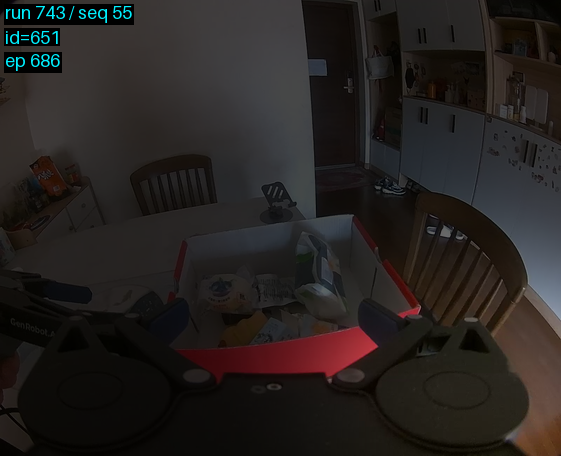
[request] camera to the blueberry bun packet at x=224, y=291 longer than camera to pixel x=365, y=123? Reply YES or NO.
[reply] NO
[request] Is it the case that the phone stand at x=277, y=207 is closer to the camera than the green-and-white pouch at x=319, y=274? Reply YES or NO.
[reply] NO
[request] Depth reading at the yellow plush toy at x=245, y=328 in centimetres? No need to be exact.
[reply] 32
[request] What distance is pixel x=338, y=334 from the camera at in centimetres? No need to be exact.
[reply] 23
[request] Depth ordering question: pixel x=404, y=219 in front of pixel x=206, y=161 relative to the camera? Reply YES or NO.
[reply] NO
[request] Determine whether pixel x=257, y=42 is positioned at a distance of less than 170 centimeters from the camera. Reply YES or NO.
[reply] YES
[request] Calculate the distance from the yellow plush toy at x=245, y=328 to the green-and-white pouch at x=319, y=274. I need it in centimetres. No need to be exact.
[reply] 12
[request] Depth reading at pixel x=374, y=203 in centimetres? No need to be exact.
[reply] 232
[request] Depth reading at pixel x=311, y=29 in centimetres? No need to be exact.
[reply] 219
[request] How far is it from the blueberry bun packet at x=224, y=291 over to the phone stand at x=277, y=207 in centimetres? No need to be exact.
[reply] 30
